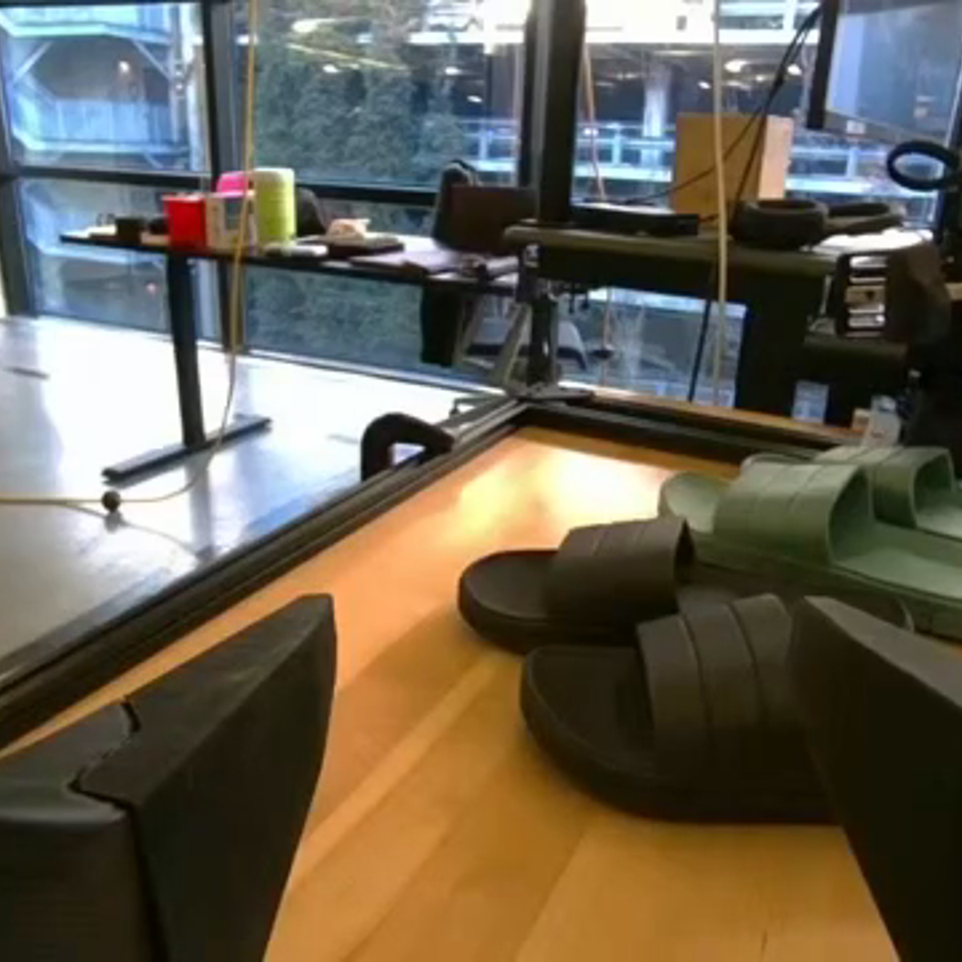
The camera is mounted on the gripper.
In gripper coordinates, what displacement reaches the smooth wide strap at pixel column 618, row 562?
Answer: 5.4 cm right, 13.3 cm down, 31.4 cm forward
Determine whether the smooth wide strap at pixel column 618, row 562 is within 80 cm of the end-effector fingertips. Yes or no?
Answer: Yes
